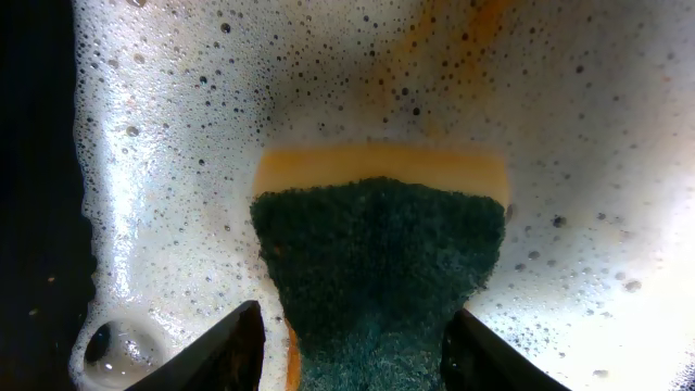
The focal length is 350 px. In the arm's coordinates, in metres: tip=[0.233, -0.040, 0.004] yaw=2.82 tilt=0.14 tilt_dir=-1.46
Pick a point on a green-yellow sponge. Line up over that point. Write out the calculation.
Green-yellow sponge: at (379, 250)
Going straight down, the gripper lands at: (346, 320)
Gap right in the picture ≈ 0.007 m
Gap up in the picture ≈ 0.026 m
Picture right, in the arm's axes = (cos(yaw), sin(yaw)) = (cos(2.82), sin(2.82)) = (-0.949, 0.316)
Picture up, in the arm's axes = (-sin(yaw), cos(yaw)) = (-0.316, -0.949)
Move = gap right · picture right + gap up · picture up = 0.007 · (-0.949, 0.316) + 0.026 · (-0.316, -0.949) = (-0.015, -0.022) m
New position = tip + move = (0.233, -0.040) + (-0.015, -0.022) = (0.218, -0.062) m
Distance to move = √((-0.015)² + (-0.022)²) = 0.027 m
Lined up before the move (within 0.02 m)? 0.027 ≥ 0.02, so no
